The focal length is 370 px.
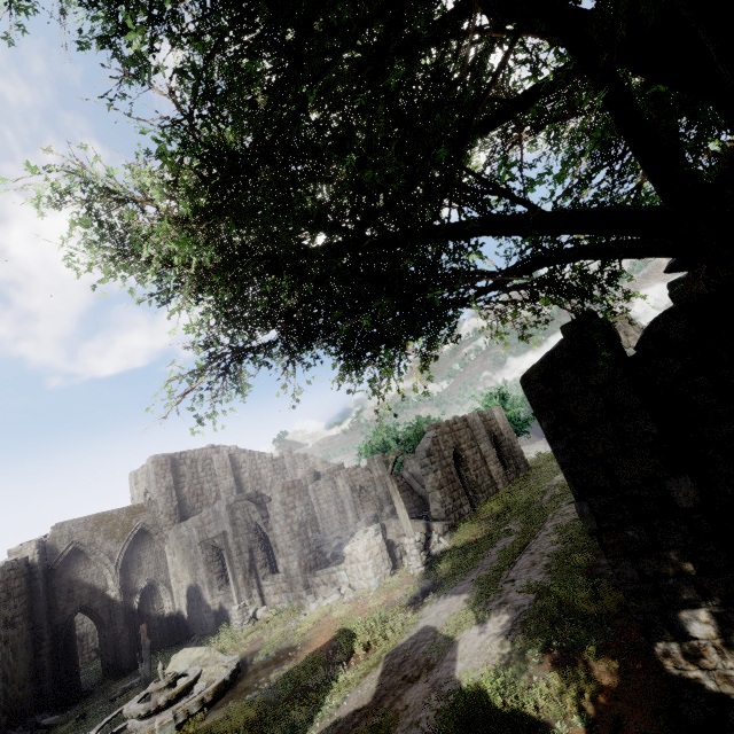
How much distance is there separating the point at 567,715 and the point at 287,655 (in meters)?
9.21

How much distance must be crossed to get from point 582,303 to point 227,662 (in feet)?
47.1

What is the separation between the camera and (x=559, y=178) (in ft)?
8.03

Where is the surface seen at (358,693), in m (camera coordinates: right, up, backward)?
(-0.18, -6.87, -7.73)

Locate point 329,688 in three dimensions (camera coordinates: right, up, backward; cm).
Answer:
(-87, -751, -857)

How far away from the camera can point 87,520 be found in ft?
81.0

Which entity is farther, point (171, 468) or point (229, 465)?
point (229, 465)

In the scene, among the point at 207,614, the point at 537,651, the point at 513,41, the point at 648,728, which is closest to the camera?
the point at 513,41

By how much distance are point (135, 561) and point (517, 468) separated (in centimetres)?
2916

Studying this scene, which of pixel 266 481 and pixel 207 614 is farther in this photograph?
pixel 266 481

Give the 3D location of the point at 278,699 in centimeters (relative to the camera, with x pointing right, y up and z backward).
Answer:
(-219, -819, -905)

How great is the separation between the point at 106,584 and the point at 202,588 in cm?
640

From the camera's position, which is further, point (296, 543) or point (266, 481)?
point (266, 481)

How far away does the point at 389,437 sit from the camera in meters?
51.5

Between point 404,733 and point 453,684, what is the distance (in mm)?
1207

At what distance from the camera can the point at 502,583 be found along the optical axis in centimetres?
1038

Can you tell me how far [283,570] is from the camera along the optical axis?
60.6 ft

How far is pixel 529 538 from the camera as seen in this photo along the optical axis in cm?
1290

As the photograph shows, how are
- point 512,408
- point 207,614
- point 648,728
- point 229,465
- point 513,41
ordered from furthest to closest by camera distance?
point 512,408 → point 229,465 → point 207,614 → point 648,728 → point 513,41

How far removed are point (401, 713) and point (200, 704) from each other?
6593 mm

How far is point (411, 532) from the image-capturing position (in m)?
15.3

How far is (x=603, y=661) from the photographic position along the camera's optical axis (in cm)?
604

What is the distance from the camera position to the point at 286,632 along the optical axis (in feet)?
45.7
